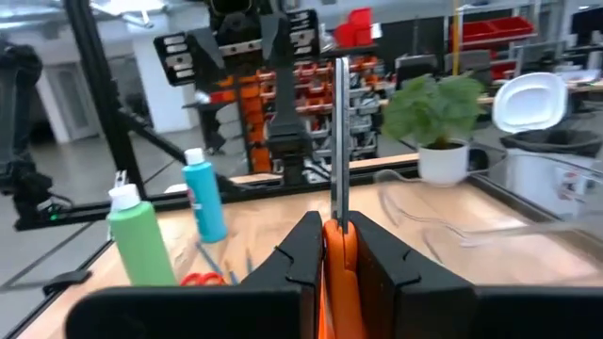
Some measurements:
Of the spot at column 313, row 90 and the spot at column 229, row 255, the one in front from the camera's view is the spot at column 229, row 255.
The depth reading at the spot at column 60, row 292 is 0.5 metres.
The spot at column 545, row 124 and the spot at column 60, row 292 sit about 2.4 metres from each other.
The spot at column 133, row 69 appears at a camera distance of 4.8 metres.
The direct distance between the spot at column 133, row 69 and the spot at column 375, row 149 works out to 4.3 metres.
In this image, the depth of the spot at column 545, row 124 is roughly 1.9 metres.
